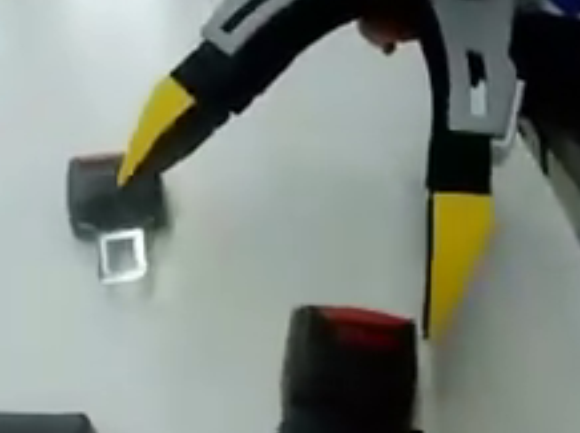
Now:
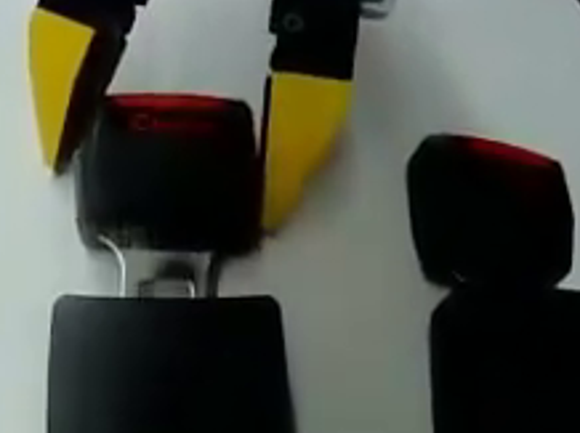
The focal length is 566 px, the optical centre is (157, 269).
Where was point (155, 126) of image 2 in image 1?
moved
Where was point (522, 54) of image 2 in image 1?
hidden
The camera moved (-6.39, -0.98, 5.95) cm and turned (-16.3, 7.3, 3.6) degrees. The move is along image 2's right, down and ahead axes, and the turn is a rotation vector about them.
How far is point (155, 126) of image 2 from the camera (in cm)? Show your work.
In image 1: it moved, so can't triangulate
Depth ≈ 15.3 cm
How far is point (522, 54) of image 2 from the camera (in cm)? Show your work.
In image 1: hidden, so can't triangulate
Depth ≈ 21.8 cm
